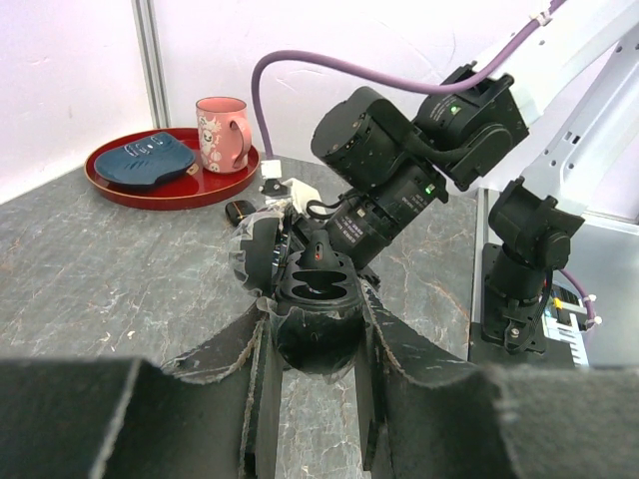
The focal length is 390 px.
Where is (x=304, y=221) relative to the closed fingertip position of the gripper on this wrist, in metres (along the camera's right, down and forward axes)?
(-0.018, -0.037, 0.207)

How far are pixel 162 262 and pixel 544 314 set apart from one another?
0.501 m

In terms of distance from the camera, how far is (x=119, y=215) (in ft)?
1.966

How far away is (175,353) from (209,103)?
474 mm

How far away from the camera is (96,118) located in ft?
2.496

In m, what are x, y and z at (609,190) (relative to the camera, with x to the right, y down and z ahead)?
(0.513, -0.091, 0.697)

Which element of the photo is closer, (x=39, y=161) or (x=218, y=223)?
(x=218, y=223)

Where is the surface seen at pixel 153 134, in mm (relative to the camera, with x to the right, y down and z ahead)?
(-350, -217, 791)

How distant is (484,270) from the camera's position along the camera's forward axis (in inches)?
21.55

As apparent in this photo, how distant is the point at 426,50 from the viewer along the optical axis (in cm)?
67.3

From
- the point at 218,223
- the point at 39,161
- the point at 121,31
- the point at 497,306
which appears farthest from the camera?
the point at 121,31

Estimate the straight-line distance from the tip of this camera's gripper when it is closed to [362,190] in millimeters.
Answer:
185

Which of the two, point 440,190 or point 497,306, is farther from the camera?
point 497,306

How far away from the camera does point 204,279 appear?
497 millimetres

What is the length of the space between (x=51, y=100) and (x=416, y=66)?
0.639 metres

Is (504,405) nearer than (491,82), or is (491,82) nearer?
(504,405)

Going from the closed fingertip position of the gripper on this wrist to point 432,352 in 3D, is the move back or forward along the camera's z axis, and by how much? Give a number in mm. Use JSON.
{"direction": "back", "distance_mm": 65}

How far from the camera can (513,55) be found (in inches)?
12.21

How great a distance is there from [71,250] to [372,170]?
0.442 meters

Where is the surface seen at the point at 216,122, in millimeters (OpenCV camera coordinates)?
(-184, -200, 659)

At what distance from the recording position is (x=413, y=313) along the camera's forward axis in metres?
0.478

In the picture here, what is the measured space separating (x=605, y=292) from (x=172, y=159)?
71.7 centimetres

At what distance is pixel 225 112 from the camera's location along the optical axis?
0.702 meters

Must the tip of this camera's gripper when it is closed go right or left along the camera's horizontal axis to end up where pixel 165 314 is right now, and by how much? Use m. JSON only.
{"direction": "left", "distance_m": 0.181}

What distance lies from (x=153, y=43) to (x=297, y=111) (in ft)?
1.121

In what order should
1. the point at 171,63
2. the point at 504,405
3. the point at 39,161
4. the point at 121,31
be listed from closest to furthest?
the point at 504,405, the point at 39,161, the point at 121,31, the point at 171,63

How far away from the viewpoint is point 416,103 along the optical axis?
0.719 m
